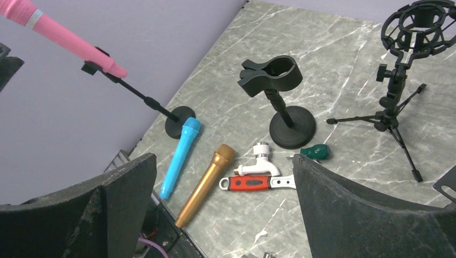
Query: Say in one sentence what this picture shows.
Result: A gripper's dark fingers reach over a grey surface holding black stands, colored tube-shaped objects and a few small tools or fittings.
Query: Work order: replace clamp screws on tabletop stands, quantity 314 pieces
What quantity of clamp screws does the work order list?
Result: 314 pieces
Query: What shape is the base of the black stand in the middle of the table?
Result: Round and flat, like a disc
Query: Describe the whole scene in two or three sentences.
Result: A grey, veined surface holds a black clamp on a stand, a small black tripod with a cage-like holder, and a pink tube-shaped object held up on another black stand. Blue and gold-brown tube-shaped objects lie on the surface near a white fitting, a red-handled tool and a green item. Dark gripper fingers come in from the bottom of the view, and a plain pale purple-grey area fills the upper left.
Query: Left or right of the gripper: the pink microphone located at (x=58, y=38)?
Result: Left
